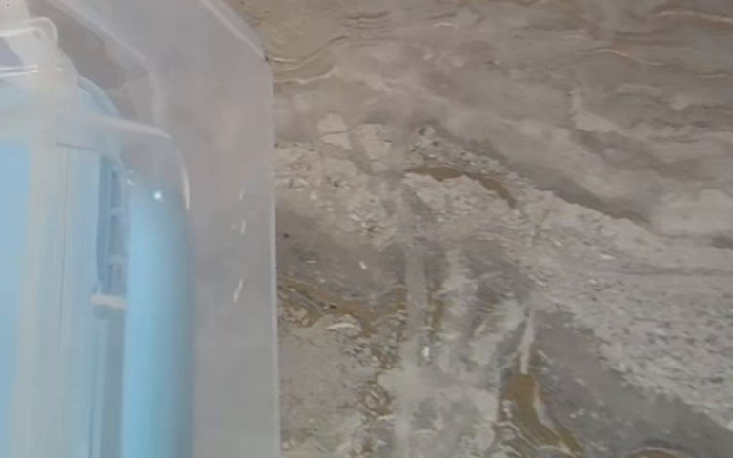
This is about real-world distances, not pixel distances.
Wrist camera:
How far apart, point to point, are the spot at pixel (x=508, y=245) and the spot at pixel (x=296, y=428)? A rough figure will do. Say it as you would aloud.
Ten centimetres
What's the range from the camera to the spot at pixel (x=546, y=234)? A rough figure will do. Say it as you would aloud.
Twenty-seven centimetres
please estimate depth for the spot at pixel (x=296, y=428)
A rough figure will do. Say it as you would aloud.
Twenty-six centimetres
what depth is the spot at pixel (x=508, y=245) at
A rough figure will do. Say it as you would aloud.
Twenty-seven centimetres
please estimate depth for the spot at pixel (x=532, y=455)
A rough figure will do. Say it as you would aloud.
Twenty-six centimetres
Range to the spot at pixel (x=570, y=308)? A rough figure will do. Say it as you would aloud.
Twenty-seven centimetres
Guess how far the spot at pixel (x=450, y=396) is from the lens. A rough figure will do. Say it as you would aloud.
Twenty-seven centimetres
